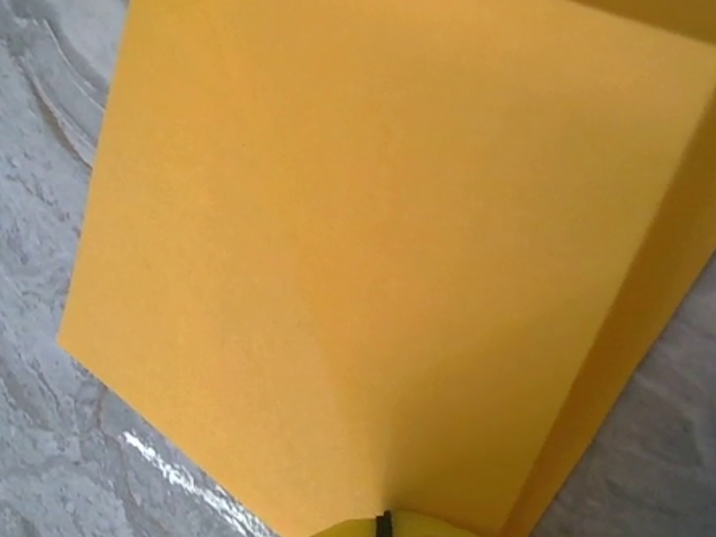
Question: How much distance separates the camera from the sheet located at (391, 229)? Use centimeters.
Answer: 8.6

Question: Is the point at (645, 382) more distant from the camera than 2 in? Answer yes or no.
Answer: yes

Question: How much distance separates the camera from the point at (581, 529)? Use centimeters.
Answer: 7.9

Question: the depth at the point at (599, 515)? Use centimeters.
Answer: 7.8

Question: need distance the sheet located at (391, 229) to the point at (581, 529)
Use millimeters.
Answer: 47

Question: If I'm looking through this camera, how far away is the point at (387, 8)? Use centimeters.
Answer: 8.1

